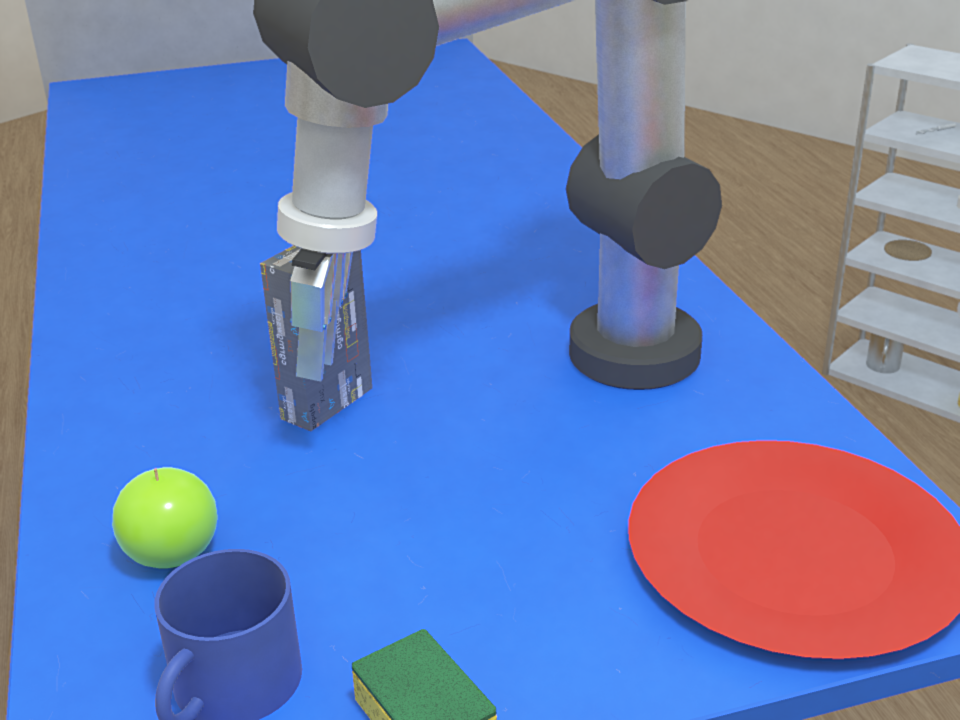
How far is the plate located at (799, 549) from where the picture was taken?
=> around 94.0 cm
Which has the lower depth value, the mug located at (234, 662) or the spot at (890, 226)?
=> the mug located at (234, 662)
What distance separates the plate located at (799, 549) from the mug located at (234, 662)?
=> around 45.1 cm
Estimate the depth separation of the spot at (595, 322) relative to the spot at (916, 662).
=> around 36.4 cm
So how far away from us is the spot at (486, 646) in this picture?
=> around 86.2 cm
